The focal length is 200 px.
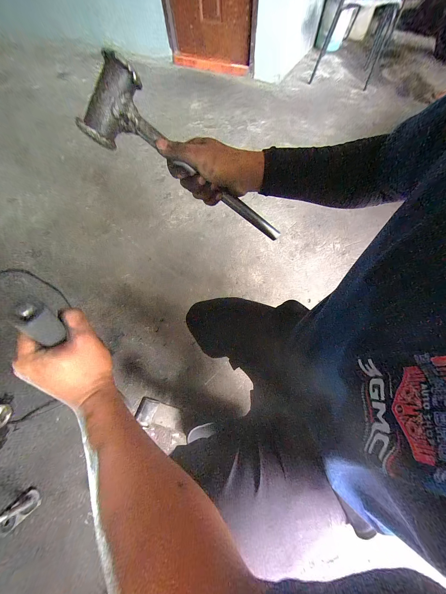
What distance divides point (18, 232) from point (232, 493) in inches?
60.13

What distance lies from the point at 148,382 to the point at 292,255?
90.8 centimetres

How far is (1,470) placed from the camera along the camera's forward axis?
675 mm

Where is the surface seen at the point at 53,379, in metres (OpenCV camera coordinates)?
(-0.193, 0.094, 0.226)

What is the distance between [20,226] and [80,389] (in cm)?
138.2

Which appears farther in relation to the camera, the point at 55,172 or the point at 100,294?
the point at 55,172

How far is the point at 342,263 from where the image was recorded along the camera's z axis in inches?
40.28

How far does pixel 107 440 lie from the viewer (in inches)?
8.18

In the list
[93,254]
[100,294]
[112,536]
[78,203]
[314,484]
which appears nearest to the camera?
[112,536]

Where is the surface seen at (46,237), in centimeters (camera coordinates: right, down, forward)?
(-96.3, -32.3, 108.3)

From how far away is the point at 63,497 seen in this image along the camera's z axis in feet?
2.11

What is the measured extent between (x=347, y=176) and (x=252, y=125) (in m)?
1.87

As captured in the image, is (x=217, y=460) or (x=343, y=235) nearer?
(x=217, y=460)

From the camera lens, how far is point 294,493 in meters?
0.27

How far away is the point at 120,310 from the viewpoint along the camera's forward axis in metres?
0.91

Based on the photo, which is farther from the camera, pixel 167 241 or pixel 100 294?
pixel 167 241

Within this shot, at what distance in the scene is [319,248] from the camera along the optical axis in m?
1.07

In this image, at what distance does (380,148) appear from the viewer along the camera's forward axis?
11.95 inches

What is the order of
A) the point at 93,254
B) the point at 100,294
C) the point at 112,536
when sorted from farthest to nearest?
the point at 93,254 > the point at 100,294 > the point at 112,536

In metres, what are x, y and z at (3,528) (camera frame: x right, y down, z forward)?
(-0.673, 0.713, 0.608)

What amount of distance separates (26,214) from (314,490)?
1.68m

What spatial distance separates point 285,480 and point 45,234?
1.46 metres

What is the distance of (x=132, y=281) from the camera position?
0.97 m
